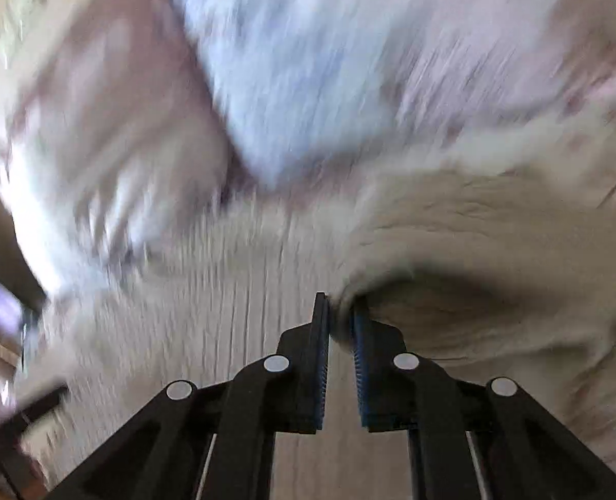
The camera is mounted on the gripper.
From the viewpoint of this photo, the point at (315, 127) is 26.8 cm away.
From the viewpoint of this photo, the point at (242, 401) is 6.9 cm away.
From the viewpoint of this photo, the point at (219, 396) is 7.8 cm away.
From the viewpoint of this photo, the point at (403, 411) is 6.9 cm away.
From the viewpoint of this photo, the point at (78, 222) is 32.8 cm away.
